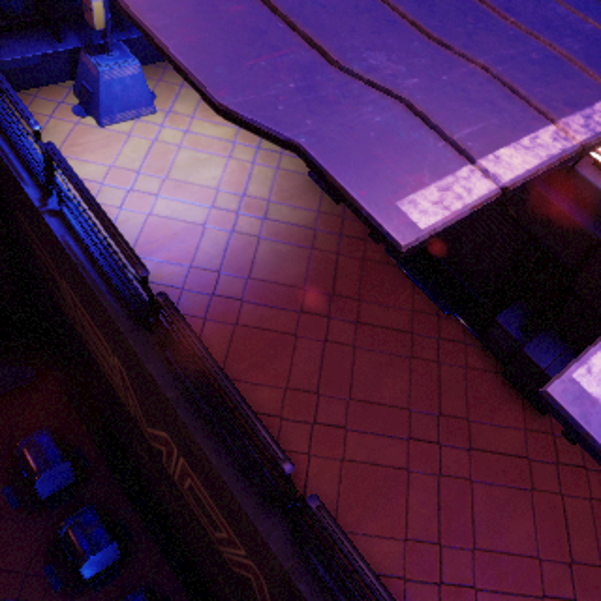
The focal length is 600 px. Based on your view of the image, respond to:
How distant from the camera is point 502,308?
907 cm

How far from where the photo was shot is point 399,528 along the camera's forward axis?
7.53 metres

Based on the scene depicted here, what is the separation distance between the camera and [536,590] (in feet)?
23.9

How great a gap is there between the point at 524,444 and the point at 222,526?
4387mm

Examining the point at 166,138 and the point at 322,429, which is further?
the point at 166,138

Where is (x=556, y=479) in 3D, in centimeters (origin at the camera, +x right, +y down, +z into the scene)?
(362, 251, 816)

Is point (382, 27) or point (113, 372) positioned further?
point (113, 372)

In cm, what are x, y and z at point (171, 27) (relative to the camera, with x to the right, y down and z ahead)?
(-81, -178, 395)

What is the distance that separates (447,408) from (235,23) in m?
6.27

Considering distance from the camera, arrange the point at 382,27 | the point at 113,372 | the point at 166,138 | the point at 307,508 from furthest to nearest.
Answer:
the point at 166,138, the point at 113,372, the point at 307,508, the point at 382,27

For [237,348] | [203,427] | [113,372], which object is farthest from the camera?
[113,372]

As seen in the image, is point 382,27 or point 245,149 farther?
point 245,149

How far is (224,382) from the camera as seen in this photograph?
6.63 meters

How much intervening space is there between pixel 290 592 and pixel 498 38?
6.20 meters

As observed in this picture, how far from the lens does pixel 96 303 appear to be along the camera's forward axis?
8.88 metres

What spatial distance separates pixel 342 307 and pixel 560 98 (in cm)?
574

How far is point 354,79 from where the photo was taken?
12.6 ft

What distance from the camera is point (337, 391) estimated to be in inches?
337

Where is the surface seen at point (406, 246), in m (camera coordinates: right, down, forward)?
(0.57, -0.28, 3.09)

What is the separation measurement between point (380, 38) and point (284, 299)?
5582mm

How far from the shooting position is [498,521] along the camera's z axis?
25.3ft

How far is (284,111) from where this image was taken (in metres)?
3.59

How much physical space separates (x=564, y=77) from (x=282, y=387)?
558 cm
